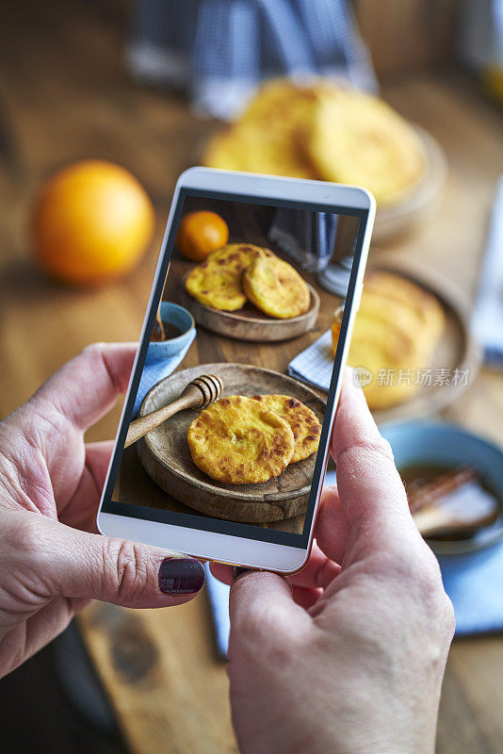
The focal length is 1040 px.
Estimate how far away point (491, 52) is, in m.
0.855
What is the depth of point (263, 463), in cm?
43.3
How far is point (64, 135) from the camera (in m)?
0.849
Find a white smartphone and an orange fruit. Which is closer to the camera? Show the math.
White smartphone: pixel (244, 366), depth: about 45.2 cm
Orange fruit: pixel (91, 222), depth: about 66.6 cm
Depths: 45.2 < 66.6
Answer: white smartphone
